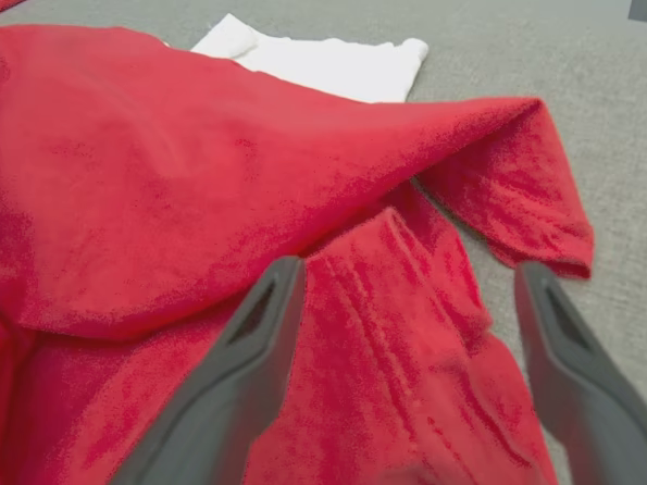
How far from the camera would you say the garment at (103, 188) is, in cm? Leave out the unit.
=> 16.5
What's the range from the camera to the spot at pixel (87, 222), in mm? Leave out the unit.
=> 162
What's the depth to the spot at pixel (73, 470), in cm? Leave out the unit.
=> 13.7
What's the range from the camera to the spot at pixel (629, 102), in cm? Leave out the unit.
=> 21.6
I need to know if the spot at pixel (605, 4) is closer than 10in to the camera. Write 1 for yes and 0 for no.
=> 0
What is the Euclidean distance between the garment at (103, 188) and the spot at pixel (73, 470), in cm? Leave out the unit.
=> 7.6
